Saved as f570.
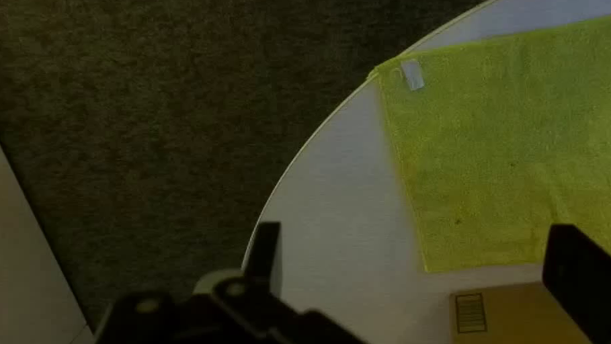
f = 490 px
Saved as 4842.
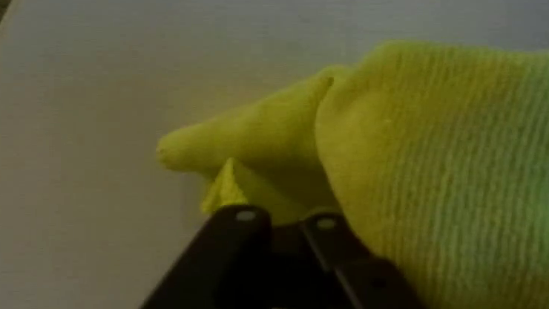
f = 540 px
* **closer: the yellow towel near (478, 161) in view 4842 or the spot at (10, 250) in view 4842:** The yellow towel near (478, 161) in view 4842
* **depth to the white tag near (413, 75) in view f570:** 0.6 meters
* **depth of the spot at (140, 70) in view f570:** 1.5 meters
